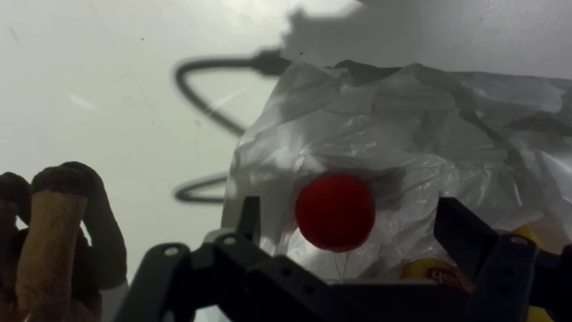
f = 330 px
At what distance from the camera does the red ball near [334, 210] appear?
0.175m

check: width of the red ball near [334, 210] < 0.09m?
yep

